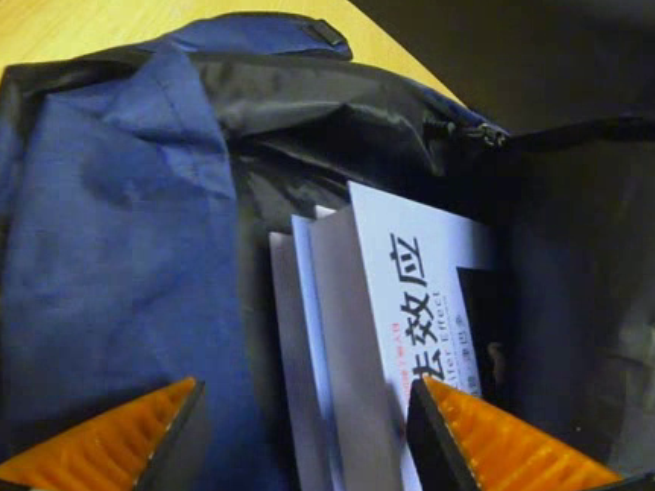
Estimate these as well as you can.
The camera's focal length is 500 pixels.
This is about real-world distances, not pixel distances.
Prompt: distance between the point at (418, 234) and the point at (588, 87)? No need to be exact.
Response: 46 cm

Prompt: The point at (420, 367) and the point at (593, 50): which one is nearer to the camera?
Response: The point at (420, 367) is in front.

Prompt: How much distance separates the camera from the point at (588, 87)? No need to be exact.
Response: Roughly 49 cm.

Prompt: please estimate depth for the point at (447, 25)
No need to be exact.
Response: The depth is 44 cm.

Prompt: How far off is the point at (493, 50) from whoever took this picture? No need to be exact.
Response: Around 46 cm.

Prompt: Report the point-to-point distance between the point at (593, 50) and the point at (447, 25). No need to be exact.
Response: It comes to 17 cm.

